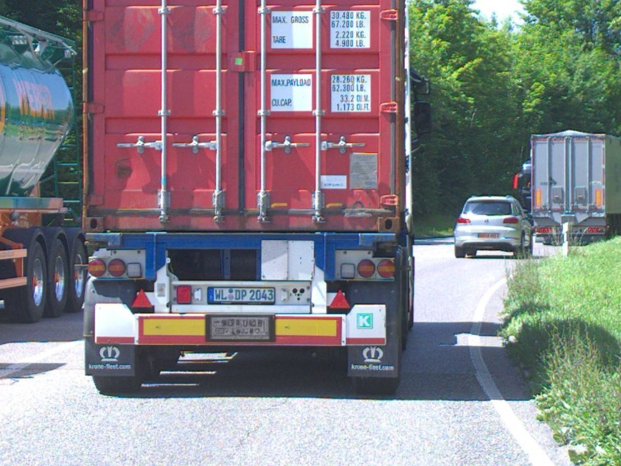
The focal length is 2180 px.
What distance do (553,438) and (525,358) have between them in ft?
22.1

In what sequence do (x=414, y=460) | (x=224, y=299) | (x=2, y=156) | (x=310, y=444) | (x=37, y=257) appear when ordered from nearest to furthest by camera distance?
(x=414, y=460) → (x=310, y=444) → (x=224, y=299) → (x=2, y=156) → (x=37, y=257)

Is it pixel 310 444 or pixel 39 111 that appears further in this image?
pixel 39 111

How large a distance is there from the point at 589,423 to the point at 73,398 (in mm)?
4248

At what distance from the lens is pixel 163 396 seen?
16.6 metres

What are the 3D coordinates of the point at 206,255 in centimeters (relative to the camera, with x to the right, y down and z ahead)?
(-81, 17, 1711)

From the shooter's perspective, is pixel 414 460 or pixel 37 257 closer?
pixel 414 460

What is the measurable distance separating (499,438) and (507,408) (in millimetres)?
1959

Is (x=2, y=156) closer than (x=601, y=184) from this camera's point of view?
Yes

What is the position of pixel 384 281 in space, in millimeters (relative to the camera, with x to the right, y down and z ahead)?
(541, 354, 16007)

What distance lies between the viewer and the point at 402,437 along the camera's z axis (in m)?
13.9

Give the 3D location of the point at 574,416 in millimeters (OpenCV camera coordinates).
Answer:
(1702, 1177, 14094)

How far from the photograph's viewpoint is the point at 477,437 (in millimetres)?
13899

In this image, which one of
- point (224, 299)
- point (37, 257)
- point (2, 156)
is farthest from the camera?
point (37, 257)

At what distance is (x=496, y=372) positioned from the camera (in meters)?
19.1

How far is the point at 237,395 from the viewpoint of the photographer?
54.3 ft

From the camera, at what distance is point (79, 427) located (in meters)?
14.4

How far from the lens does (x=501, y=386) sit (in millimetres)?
17574

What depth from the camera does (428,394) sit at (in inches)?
663

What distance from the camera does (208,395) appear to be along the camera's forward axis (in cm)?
1652

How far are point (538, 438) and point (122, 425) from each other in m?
2.78

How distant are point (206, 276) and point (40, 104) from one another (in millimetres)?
9889

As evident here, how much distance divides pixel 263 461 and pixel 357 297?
141 inches
